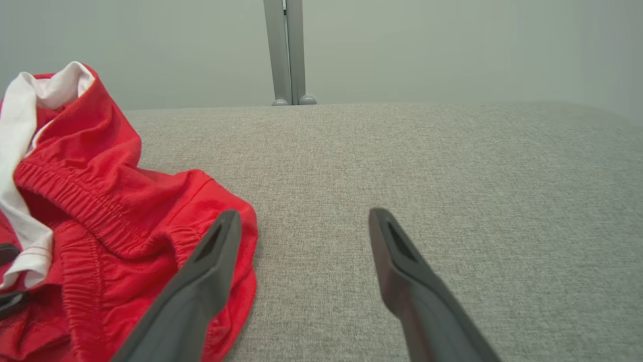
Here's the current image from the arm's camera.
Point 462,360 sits 6.2 cm from the camera.
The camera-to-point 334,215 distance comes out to 23.4 cm.
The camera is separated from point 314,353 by 16.1 cm.
